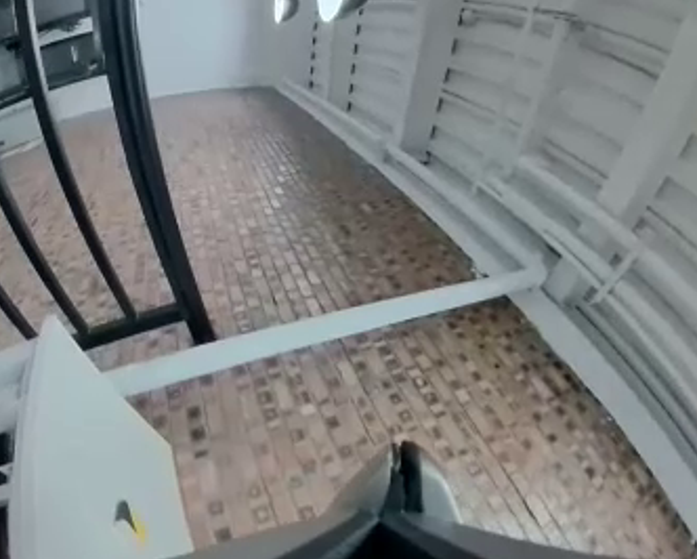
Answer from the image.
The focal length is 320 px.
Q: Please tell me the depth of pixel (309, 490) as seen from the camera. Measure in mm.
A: Pixel (309, 490) sits about 940 millimetres away.
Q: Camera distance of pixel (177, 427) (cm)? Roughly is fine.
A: 107 centimetres, roughly.
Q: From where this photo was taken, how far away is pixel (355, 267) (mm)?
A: 1899 millimetres.
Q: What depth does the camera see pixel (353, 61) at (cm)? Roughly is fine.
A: 453 centimetres or so.
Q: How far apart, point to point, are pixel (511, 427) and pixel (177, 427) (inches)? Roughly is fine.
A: My estimate is 55 inches.
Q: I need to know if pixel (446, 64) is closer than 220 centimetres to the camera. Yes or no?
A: No.
